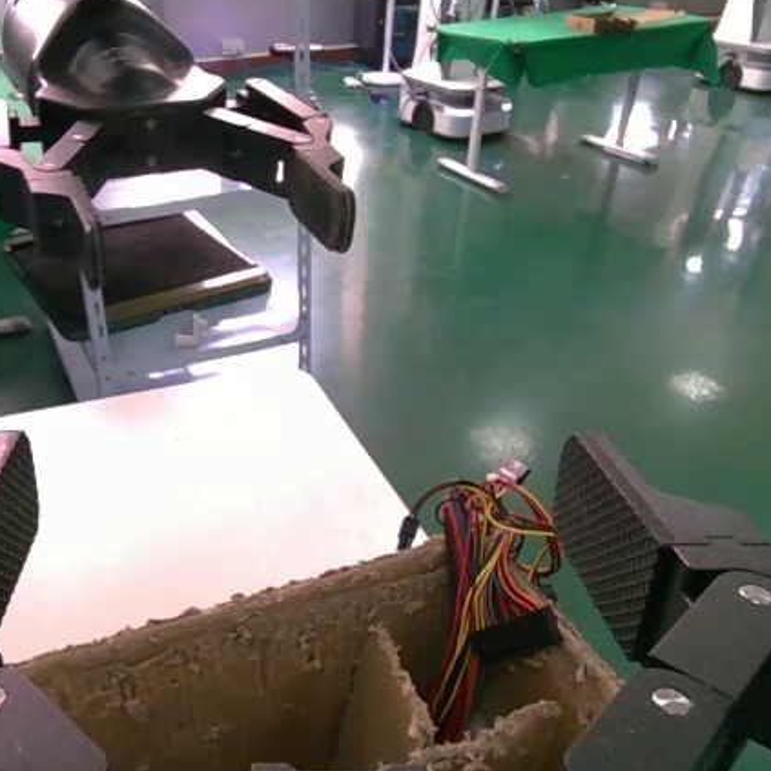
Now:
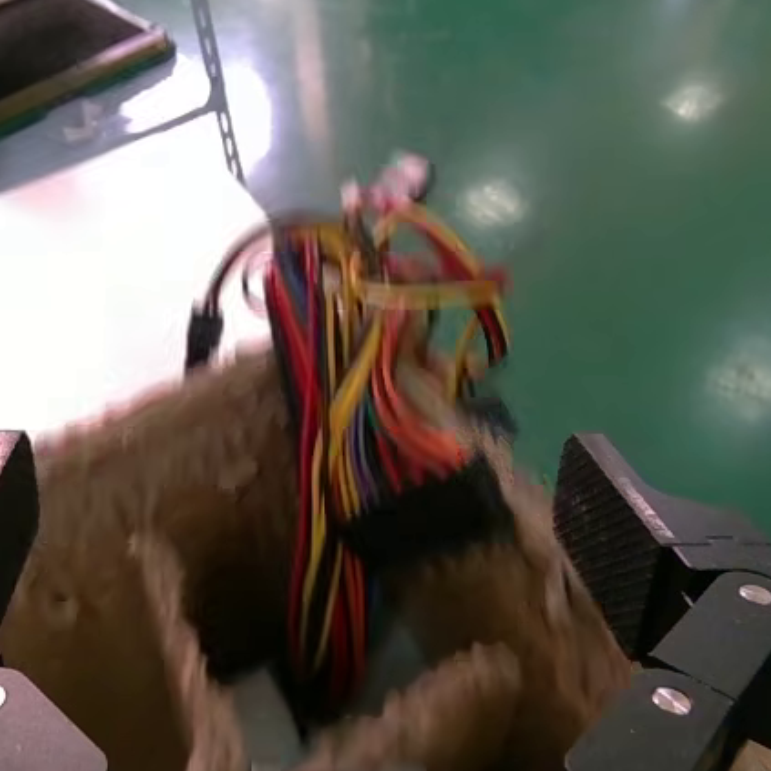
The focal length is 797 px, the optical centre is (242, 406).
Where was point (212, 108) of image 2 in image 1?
[297, 337]
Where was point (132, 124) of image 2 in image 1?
[231, 339]
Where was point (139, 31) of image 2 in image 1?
[245, 265]
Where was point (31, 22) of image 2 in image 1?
[154, 241]
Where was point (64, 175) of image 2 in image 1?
[204, 383]
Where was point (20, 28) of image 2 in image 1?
[145, 244]
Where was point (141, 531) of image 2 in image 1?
[348, 637]
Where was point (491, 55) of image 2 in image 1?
[525, 324]
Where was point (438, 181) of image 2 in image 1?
[471, 423]
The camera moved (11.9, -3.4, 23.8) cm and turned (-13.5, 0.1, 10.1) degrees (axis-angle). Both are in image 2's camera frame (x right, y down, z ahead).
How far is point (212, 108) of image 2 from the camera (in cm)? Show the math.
Same point in image 1: (297, 337)
Lens distortion: small
Without the rotation = (297, 337) rotated by (13.5, -0.1, -10.1) degrees = (268, 132)
Parallax in x = 268 - 212 = 56 px
Pixels from centre = 268 - 242 = 26 px
Depth = (focal length * move right - pixels from centre * move ahead) / parallax = (797 * 11.9 - 26 * 23.8) / 56 = (9484.3 - 618.8) / 56 = 8865.5 / 56 = 158.3 cm
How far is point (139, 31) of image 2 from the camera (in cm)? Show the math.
Same point in image 1: (245, 265)
Lens distortion: small
Without the rotation = (245, 265) rotated by (13.5, -0.1, -10.1) degrees = (200, 62)
Parallax in x = 200 - 139 = 61 px
Pixels from centre = 200 - 242 = -42 px
Depth = (focal length * move right - pixels from centre * move ahead) / parallax = (797 * 11.9 - (-42) * 23.8) / 61 = (9484.3 - (-999.6)) / 61 = 10483.9 / 61 = 171.9 cm
